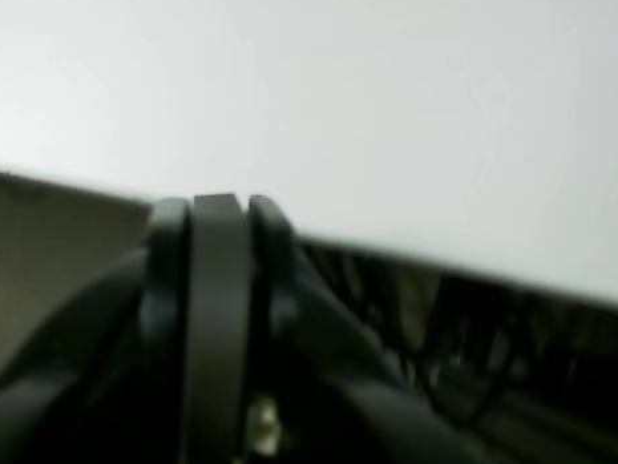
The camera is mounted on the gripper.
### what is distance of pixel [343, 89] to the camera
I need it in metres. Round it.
0.18 m, roughly.

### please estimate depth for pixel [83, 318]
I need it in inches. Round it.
Approximately 3 in.

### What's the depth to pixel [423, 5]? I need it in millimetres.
That's 183 mm.

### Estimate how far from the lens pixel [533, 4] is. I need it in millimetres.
Depth: 183 mm.

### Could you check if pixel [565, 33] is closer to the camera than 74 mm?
no

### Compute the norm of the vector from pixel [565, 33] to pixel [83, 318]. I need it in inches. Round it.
The distance is about 6 in.

